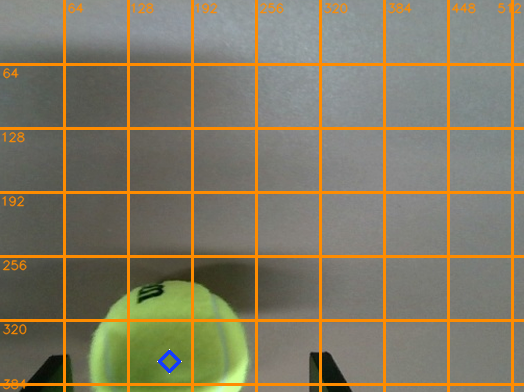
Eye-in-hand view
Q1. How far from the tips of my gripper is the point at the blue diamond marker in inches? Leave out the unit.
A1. 0.5

